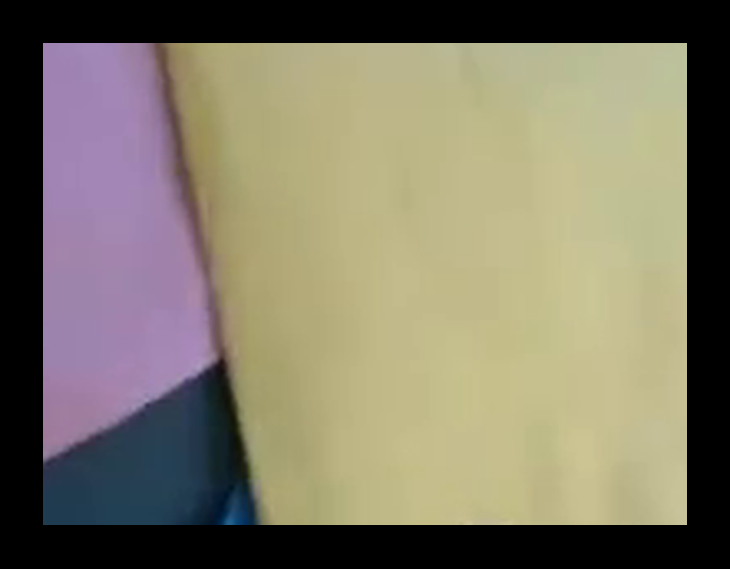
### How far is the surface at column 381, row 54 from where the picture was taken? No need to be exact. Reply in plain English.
The surface at column 381, row 54 has a depth from the camera of 10 in.

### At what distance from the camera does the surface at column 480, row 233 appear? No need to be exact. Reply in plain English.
Along the camera's viewing axis, the surface at column 480, row 233 is 10 in out.

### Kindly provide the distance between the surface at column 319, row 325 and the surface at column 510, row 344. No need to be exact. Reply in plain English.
Taking depth into account, the surface at column 319, row 325 and the surface at column 510, row 344 are 2 in apart.

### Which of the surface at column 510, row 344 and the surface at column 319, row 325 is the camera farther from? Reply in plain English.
Of the two, the surface at column 510, row 344 and the surface at column 319, row 325, the farther is the surface at column 510, row 344.

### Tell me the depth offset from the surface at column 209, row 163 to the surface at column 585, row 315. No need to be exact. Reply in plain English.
In this image, the surface at column 585, row 315 is behind the surface at column 209, row 163 by roughly 2 in.

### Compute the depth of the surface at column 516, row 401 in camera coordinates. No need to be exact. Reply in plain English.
The camera sees the surface at column 516, row 401 at a depth of 9 in.

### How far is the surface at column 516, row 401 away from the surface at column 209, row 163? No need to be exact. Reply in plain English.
Between the surface at column 516, row 401 and the surface at column 209, row 163, the distance is 3 in.

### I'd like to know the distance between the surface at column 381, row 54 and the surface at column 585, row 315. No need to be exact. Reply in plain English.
Straight-line distance, the surface at column 381, row 54 to the surface at column 585, row 315: 3 in.

